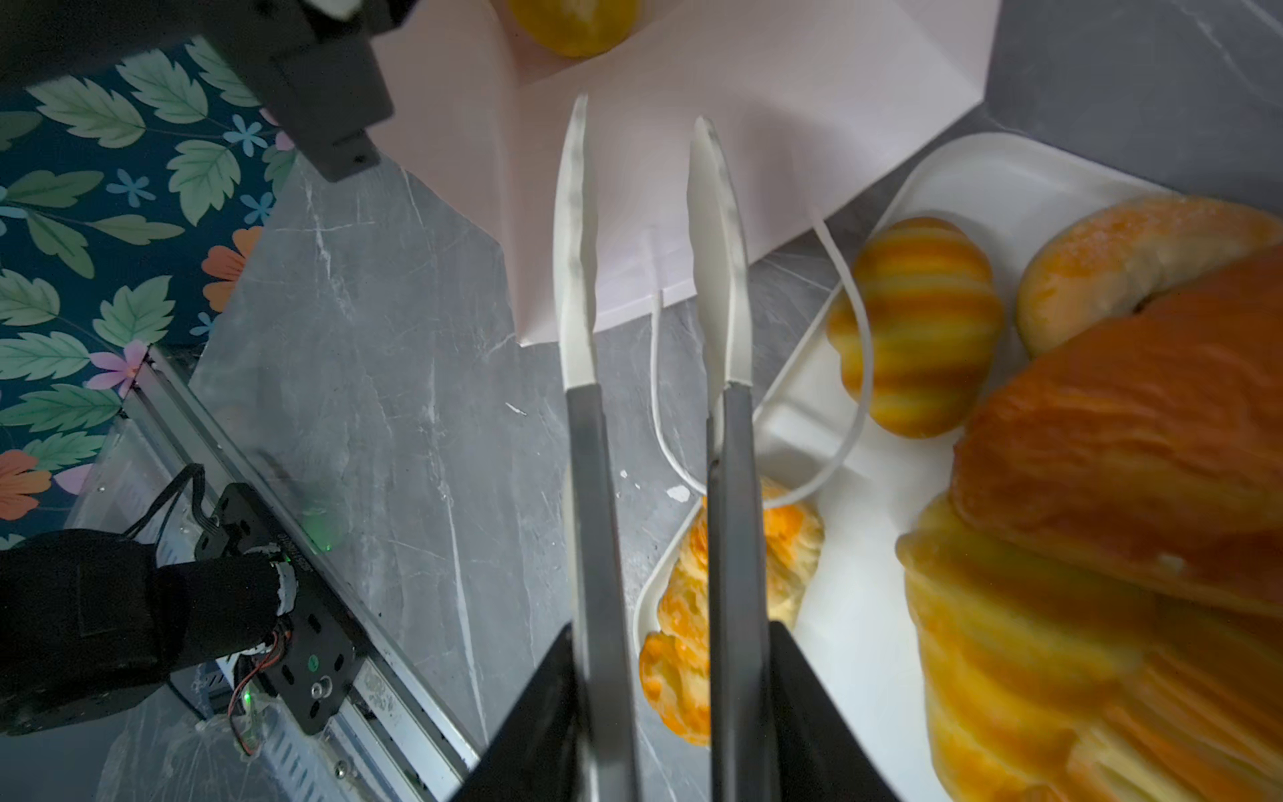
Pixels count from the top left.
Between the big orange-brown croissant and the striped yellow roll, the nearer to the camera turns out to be the big orange-brown croissant.
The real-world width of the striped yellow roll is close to 5.0 cm.
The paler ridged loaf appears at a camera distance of 15.6 cm.
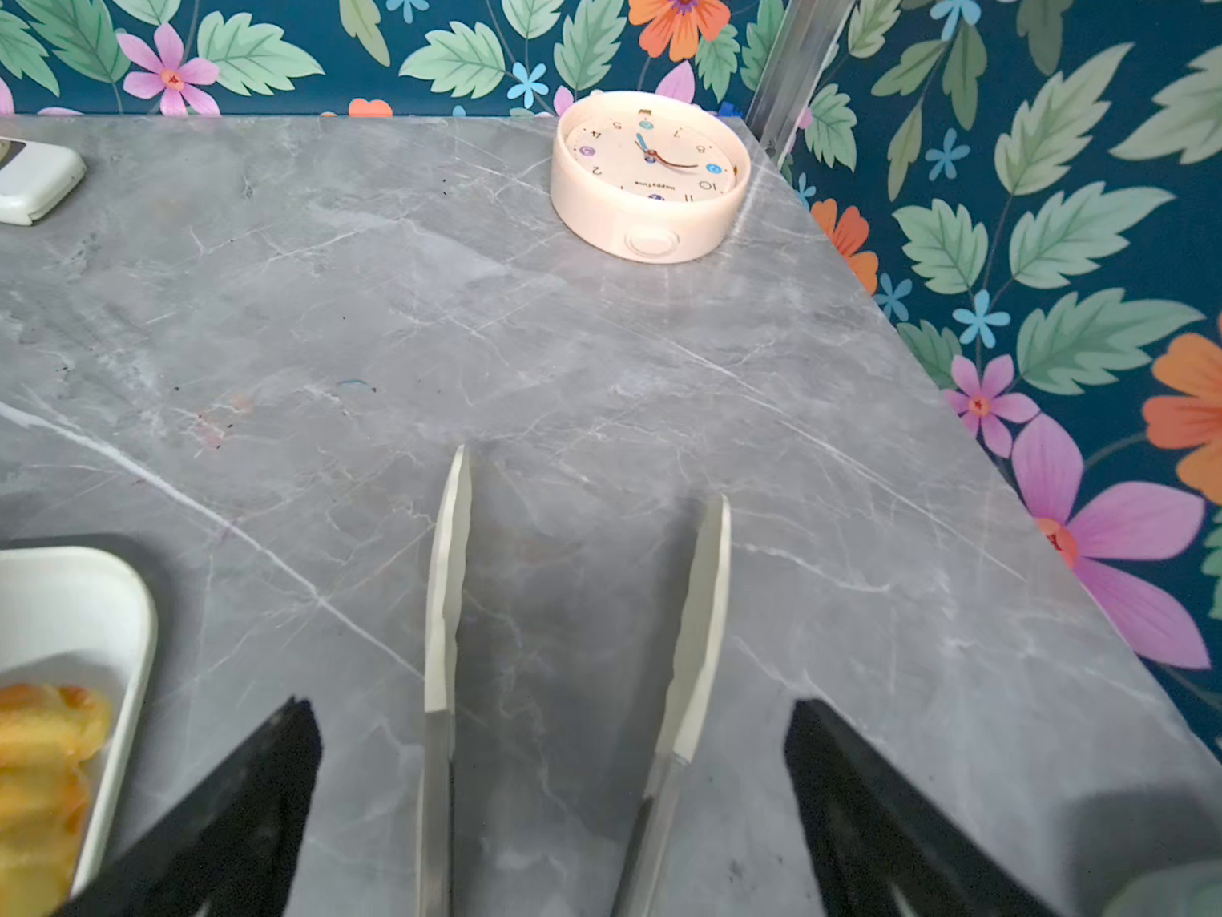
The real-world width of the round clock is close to 11.5 cm.
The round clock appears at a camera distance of 33.3 cm.
